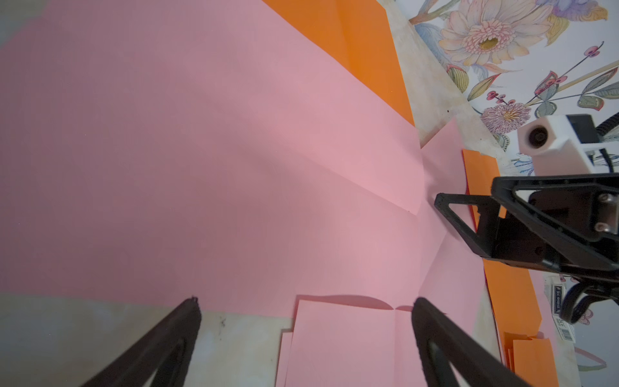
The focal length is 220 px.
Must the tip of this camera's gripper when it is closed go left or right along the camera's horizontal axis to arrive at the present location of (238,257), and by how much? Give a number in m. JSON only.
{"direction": "left", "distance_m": 0.040}

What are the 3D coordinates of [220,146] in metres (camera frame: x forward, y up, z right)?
(0.134, 0.025, -0.054)

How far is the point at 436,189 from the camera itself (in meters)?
0.276

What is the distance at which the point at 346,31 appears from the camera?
0.233 meters

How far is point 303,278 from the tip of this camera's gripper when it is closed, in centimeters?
5.3

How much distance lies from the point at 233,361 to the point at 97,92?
146 mm

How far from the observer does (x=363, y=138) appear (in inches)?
8.42

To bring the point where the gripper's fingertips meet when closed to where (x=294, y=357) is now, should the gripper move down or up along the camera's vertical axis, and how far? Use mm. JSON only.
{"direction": "down", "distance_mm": 47}

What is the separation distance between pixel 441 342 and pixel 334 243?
0.096 metres

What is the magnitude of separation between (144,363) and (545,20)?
527 millimetres

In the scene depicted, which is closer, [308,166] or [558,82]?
[308,166]

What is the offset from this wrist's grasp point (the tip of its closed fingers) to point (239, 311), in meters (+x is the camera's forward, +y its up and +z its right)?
(0.027, -0.015, -0.038)

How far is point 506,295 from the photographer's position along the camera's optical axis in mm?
334

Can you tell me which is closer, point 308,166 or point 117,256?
point 117,256

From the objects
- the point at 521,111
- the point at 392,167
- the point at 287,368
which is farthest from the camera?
the point at 521,111

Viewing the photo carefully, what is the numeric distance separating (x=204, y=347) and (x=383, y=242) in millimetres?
154

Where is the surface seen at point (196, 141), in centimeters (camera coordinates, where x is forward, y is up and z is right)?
(12.7, 2.6, -6.5)

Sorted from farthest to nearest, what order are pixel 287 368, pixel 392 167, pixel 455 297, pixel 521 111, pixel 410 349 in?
pixel 521 111 > pixel 455 297 > pixel 392 167 > pixel 410 349 > pixel 287 368

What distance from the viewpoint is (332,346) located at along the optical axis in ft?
0.489

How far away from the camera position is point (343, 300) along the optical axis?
16.2 cm

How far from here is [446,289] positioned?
244mm

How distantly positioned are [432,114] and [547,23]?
0.642 feet

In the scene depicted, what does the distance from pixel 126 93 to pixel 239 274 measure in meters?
0.109

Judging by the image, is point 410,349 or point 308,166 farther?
point 410,349

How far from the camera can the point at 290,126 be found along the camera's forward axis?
167 mm

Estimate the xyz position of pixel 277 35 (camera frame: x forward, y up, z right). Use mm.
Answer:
(178, 118, -24)

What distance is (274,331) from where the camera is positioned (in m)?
0.131
